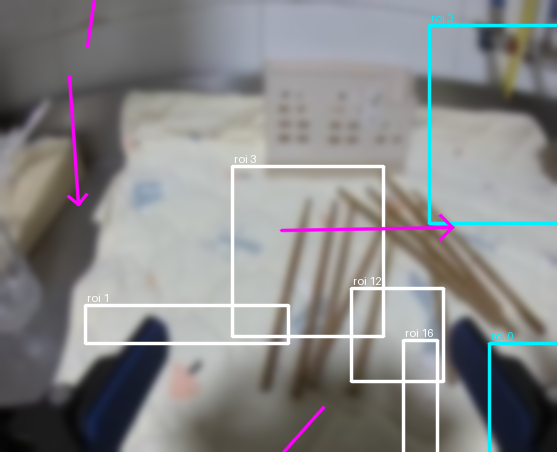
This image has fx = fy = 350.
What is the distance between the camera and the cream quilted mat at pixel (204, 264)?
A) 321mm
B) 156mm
A) 321mm
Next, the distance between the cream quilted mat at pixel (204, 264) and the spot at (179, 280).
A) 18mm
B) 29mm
B) 29mm
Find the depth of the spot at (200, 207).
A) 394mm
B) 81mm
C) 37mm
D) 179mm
A) 394mm
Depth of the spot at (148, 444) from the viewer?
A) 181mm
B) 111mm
A) 181mm
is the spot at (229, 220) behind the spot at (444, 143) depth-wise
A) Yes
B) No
B) No
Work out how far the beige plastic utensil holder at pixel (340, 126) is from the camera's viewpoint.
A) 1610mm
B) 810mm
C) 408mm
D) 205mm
C) 408mm
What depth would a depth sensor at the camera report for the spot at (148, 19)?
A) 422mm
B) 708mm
A) 422mm
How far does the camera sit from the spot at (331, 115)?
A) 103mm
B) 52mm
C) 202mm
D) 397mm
D) 397mm
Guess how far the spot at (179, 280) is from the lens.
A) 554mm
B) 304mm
B) 304mm
